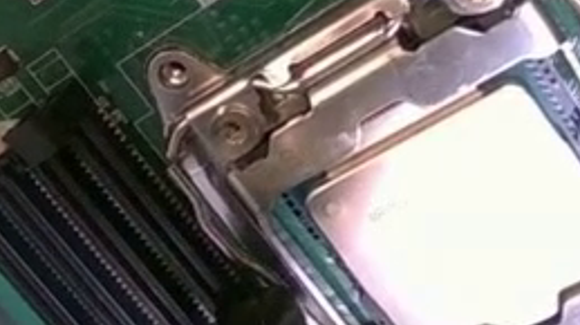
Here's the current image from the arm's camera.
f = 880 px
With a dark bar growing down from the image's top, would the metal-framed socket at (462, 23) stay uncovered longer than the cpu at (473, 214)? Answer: no
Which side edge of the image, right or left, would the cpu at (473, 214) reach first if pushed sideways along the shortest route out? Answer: right
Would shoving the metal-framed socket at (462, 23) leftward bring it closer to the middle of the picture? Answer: yes
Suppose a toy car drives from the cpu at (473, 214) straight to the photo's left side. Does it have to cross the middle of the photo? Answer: yes
